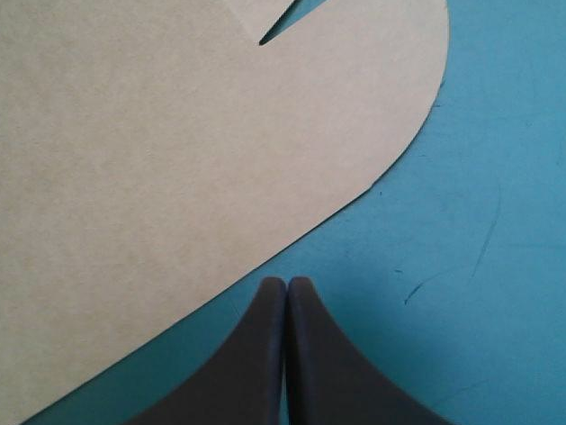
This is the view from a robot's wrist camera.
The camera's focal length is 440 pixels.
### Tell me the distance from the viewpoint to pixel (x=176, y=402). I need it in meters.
0.067 meters

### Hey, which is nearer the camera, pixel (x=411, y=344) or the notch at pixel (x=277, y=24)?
Pixel (x=411, y=344)

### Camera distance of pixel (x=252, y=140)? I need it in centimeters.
23.5 centimeters

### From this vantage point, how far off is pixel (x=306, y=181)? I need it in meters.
0.228 meters

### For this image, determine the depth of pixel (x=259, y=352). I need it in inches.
3.3 inches

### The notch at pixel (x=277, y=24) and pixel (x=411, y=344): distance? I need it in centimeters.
18.0 centimeters

